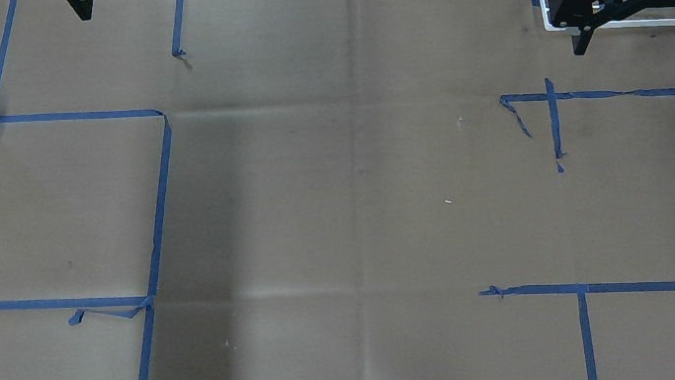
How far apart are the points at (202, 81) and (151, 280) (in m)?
0.262
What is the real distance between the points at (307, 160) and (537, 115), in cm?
29.2
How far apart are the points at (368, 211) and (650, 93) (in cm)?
38.7
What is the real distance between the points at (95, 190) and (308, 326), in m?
0.318
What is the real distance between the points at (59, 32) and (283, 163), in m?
0.374
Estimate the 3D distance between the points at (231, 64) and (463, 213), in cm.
35.7
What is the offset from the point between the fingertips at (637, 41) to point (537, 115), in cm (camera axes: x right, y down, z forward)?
1.4, 5.8, 32.8
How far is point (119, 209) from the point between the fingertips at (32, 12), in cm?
34.3
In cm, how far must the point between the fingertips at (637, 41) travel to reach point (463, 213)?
34.6
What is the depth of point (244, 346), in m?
0.771
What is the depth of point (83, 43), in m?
0.944
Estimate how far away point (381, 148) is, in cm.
85.9
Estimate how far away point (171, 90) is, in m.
0.910
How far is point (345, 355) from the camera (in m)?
0.762
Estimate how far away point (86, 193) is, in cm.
85.8
